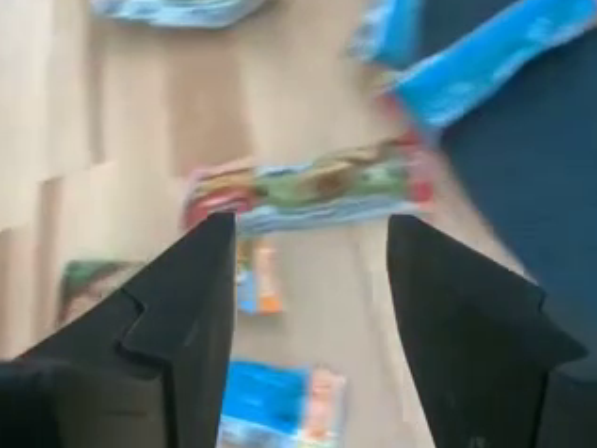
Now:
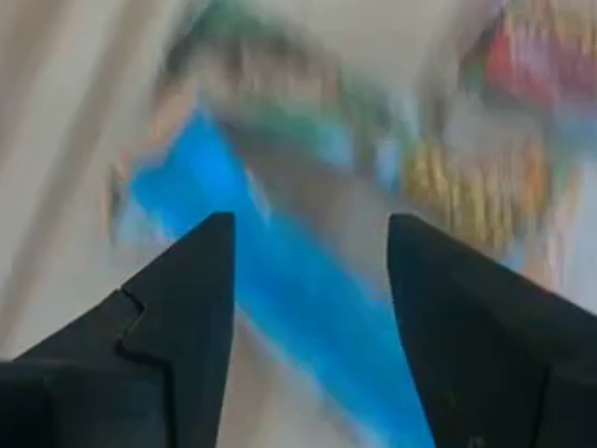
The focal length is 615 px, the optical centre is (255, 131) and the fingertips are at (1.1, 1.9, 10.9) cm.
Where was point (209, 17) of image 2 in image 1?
[74, 278]
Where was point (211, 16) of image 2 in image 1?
[75, 274]
